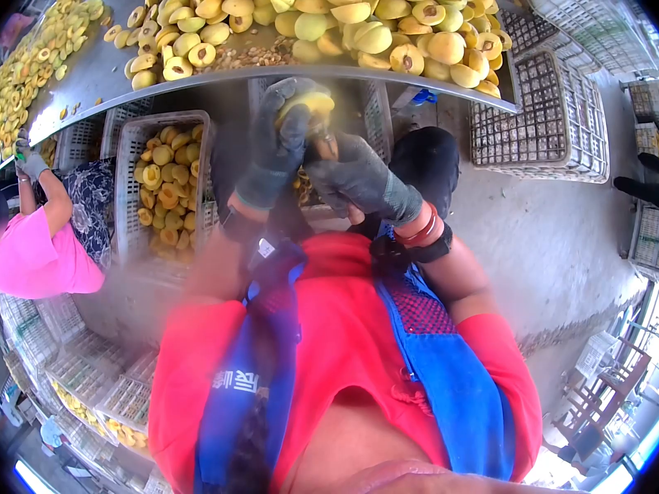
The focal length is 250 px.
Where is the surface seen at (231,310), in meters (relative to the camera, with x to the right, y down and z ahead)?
(-0.110, 0.072, 0.265)

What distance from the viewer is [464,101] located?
80.4 centimetres

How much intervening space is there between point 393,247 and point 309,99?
221 mm

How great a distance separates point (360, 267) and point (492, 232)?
884 mm

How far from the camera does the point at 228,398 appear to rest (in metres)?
0.163

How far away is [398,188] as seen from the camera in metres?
0.274

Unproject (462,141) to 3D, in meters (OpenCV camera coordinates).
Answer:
(0.534, -0.415, 0.847)

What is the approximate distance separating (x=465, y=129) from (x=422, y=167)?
2.177 ft

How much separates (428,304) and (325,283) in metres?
0.134

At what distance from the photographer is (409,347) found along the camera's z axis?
21.7 cm

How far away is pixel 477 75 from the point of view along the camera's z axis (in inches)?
14.17

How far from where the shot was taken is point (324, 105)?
22.8 cm

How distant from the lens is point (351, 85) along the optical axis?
0.753 metres

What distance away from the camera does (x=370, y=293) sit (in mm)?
313

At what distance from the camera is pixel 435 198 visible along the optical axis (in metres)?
0.425

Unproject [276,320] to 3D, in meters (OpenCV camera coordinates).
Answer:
(-0.052, 0.073, 0.240)
